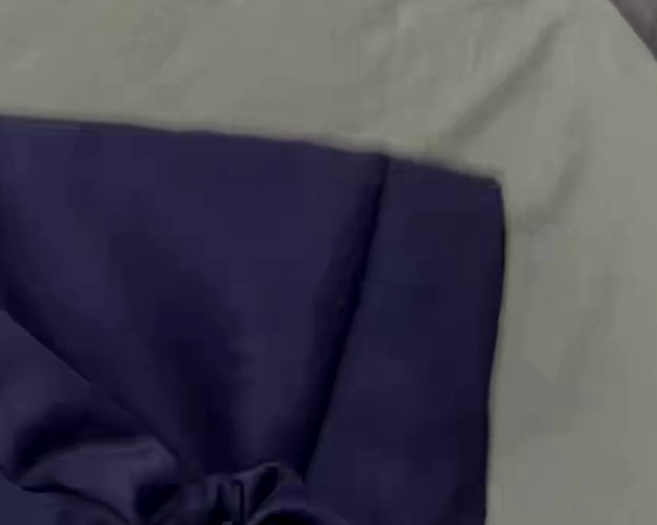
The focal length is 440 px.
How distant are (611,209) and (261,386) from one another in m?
0.220

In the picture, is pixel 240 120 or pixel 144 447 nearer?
pixel 144 447

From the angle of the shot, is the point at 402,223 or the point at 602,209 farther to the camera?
the point at 602,209

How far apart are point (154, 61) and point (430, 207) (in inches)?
7.17

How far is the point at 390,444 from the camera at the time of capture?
0.137 metres

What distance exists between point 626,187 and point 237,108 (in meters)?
0.238

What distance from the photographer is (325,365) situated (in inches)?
5.82

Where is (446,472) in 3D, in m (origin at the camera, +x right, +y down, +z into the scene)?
(0.042, 0.068, 0.135)

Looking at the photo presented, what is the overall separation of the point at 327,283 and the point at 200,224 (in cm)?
5.4

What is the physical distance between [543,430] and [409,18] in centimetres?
29.6

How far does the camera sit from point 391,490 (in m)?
0.128

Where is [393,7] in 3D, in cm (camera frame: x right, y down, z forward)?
(5.7, -20.2, 31.9)

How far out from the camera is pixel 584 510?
0.447ft

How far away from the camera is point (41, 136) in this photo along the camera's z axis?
18.0cm

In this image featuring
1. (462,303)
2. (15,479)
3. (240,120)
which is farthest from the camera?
(240,120)

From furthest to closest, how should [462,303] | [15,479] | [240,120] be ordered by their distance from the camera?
1. [240,120]
2. [462,303]
3. [15,479]

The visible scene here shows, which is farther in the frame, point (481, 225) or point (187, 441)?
point (481, 225)

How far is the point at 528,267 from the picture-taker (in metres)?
0.192

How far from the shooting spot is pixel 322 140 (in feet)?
0.699

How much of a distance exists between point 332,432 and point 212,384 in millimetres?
43

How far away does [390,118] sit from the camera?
0.234 m

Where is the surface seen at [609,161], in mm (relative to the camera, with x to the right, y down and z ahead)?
(185, -71, 256)

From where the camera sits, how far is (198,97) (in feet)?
0.734
